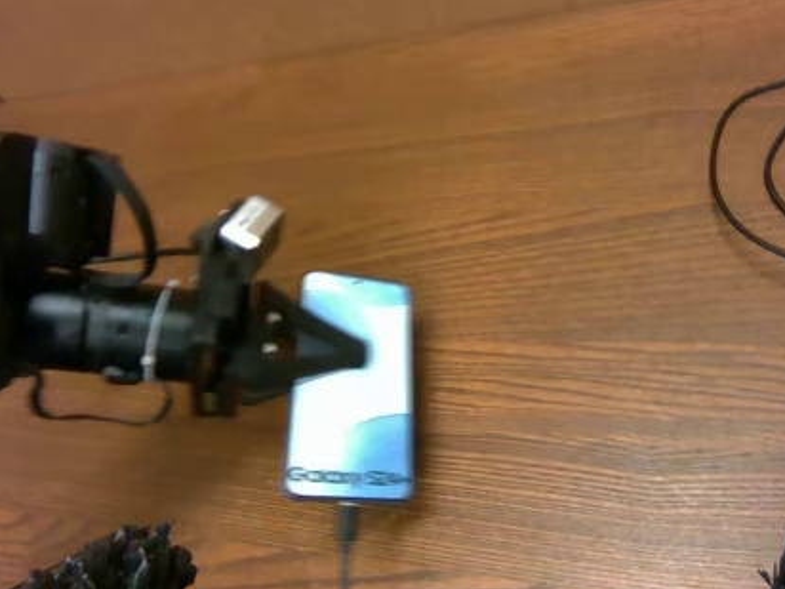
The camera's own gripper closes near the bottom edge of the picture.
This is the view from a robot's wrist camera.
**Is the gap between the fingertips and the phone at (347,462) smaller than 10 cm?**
No.

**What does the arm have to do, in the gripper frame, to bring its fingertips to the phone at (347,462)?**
8.1 cm to the left / 15.1 cm down / 23.3 cm forward.

